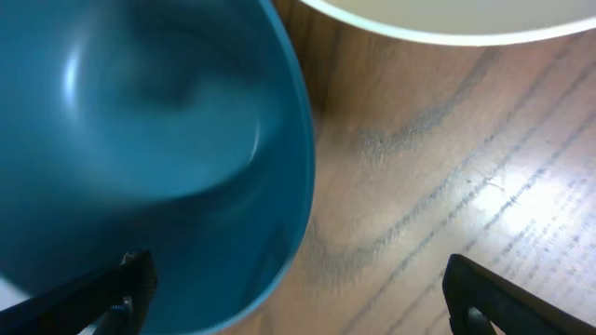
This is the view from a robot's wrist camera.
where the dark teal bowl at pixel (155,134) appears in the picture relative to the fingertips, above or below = above
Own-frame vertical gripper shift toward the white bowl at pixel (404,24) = up
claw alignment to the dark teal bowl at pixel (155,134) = 7.8 centimetres left and 1.8 centimetres up
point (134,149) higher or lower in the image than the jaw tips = higher
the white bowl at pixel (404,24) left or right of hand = right
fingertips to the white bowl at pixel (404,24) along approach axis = 1.1 centimetres
